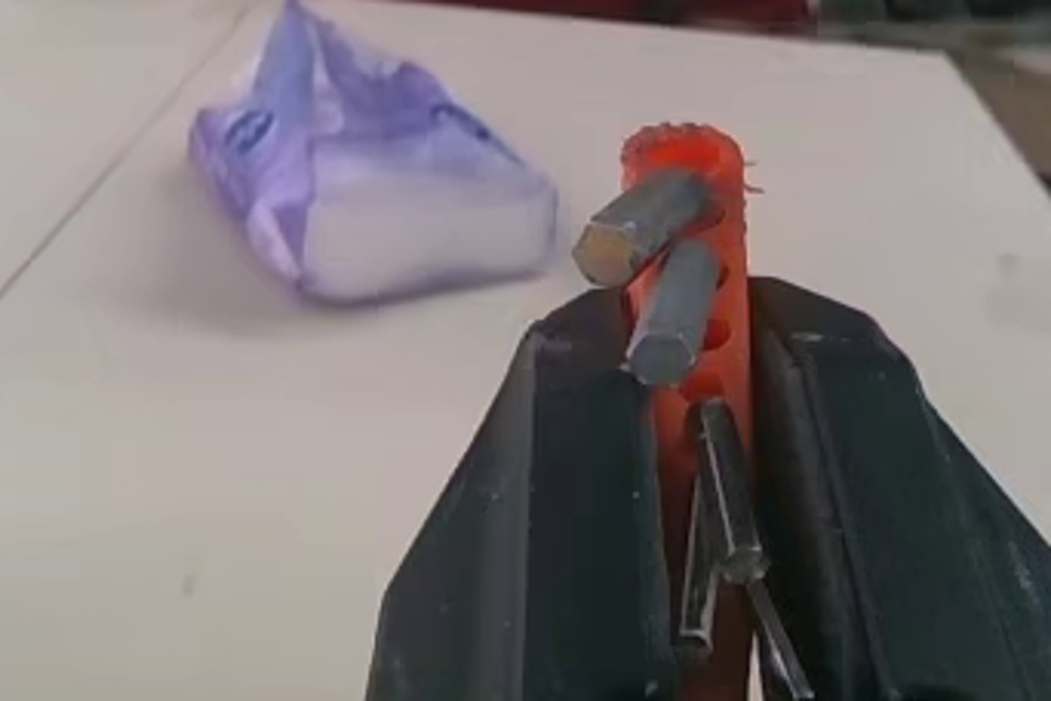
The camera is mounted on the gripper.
- Does the left half of the photo contain less or more of the purple packet @ (364, 182) than the right half?
- More
- Where should a robot be, right or left of the purple packet @ (364, 182), to pull it away from the side edge of the picture it's nearest?
- Right
